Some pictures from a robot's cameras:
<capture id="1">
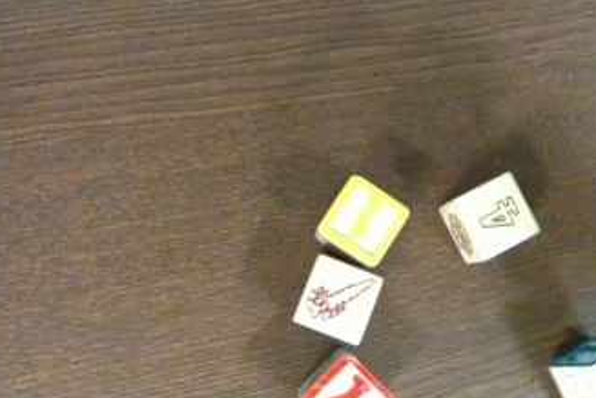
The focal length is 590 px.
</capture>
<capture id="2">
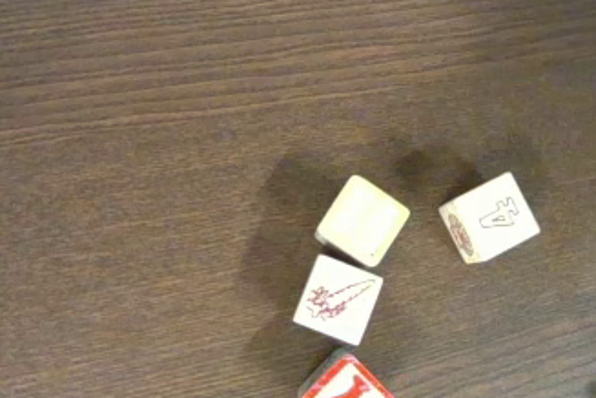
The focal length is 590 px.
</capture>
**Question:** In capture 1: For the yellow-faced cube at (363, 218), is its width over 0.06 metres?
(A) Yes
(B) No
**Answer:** B

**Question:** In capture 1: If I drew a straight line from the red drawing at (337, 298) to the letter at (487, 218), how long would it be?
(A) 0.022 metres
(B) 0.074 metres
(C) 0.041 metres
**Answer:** B

